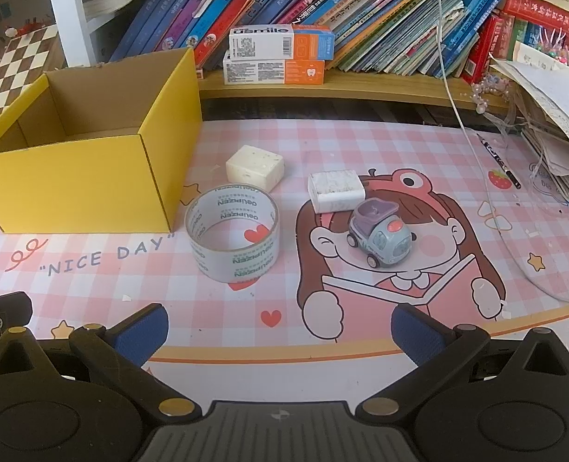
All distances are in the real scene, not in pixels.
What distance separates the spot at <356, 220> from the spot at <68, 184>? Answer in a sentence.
The actual distance between the spot at <356, 220> and the spot at <68, 184> is close to 0.273 meters.
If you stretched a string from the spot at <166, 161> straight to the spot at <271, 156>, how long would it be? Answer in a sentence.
The real-world distance between the spot at <166, 161> and the spot at <271, 156> is approximately 0.116 meters.
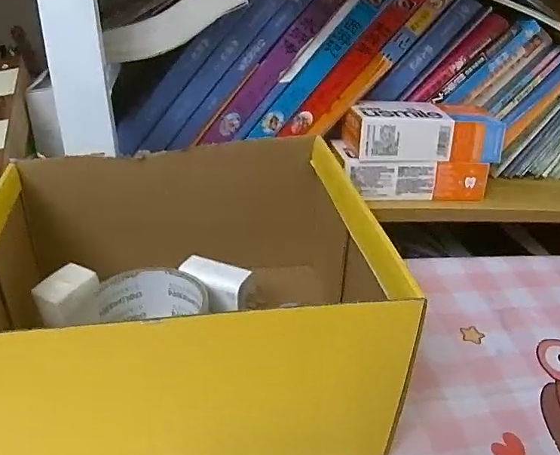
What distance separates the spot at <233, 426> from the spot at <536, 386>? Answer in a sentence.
The actual distance between the spot at <233, 426> and the spot at <536, 386> is close to 0.232 meters.
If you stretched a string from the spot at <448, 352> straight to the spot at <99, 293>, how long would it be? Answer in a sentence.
The real-world distance between the spot at <448, 352> and the spot at <99, 293> is approximately 0.253 meters.
